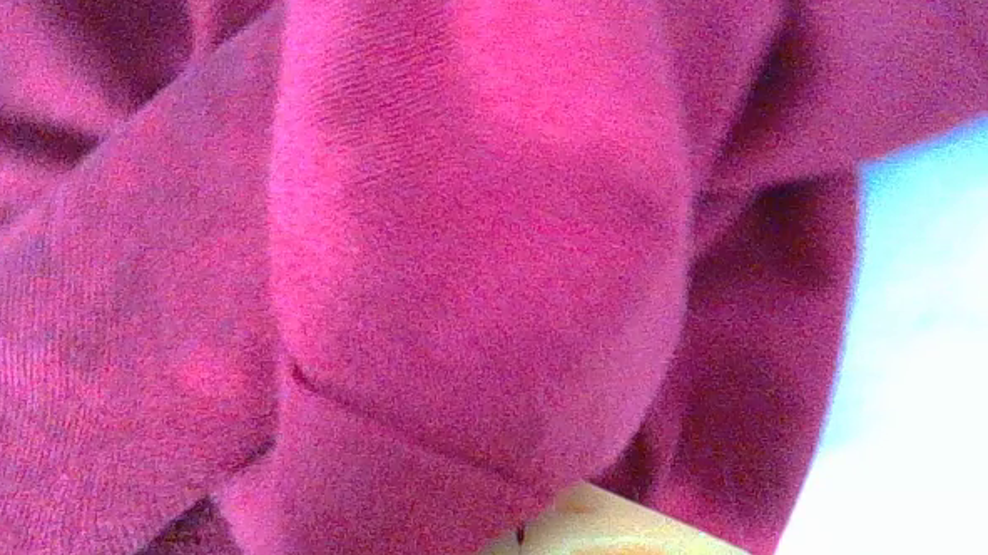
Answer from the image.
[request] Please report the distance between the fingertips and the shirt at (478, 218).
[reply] 46 mm
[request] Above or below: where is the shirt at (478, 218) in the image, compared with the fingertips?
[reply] above
